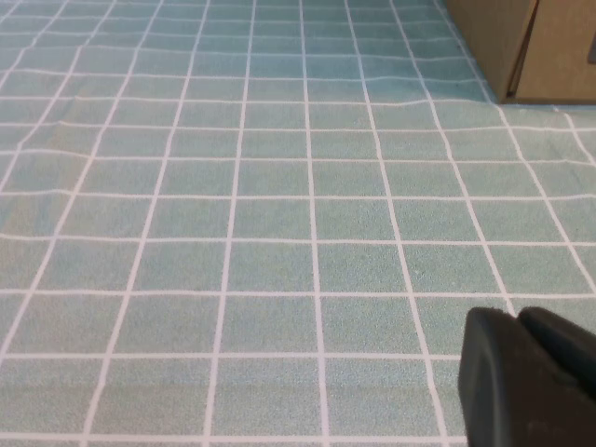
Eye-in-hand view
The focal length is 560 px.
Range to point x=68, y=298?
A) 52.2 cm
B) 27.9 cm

B

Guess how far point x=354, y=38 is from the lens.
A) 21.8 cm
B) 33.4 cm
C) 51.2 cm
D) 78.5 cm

C

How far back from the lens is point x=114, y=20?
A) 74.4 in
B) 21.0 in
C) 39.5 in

B

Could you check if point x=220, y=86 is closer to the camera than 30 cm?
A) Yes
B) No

B

